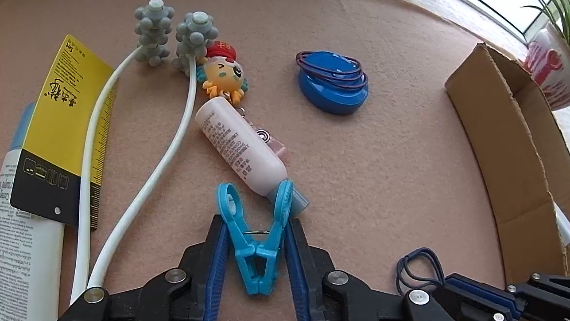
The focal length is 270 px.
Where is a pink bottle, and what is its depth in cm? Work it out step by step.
Position in the image: (240, 150)
Edge pixels: (227, 161), (259, 135)
Span in the image = √((259 − 227)² + (161 − 135)²) = 41 px
Actual span ≈ 2.0 cm
Depth = focal length × actual span / span in the image = 270 × 2.0 / 41 = 13.2 cm
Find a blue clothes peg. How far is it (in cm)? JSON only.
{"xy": [257, 245], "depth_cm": 11.3}
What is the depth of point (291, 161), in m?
0.15
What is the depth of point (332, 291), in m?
0.07
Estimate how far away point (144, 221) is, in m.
0.12
